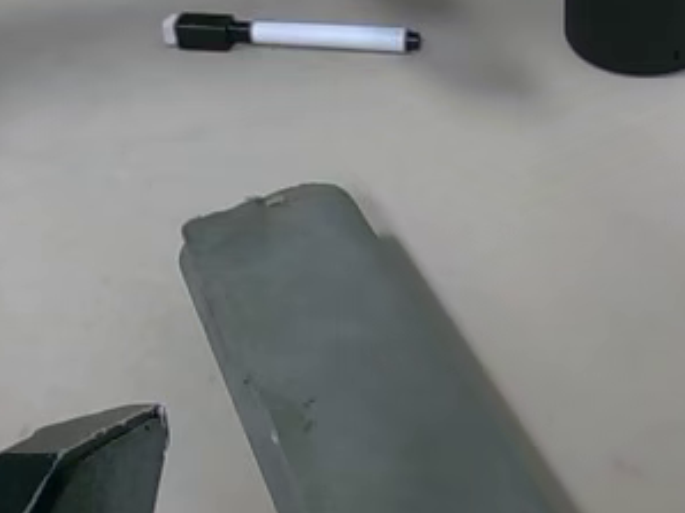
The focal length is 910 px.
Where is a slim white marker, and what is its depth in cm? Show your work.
Location: (185, 31)
Edges: (164, 30), (417, 33)
Span in the image = √((417 − 164)² + (33 − 30)²) = 253 px
Real span ≈ 10.8 cm
Depth = focal length × real span ÷ span in the image = 910 × 10.8 ÷ 253 = 38.8 cm
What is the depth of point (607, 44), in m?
0.330
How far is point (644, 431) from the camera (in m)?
0.241
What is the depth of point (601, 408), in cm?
24.8
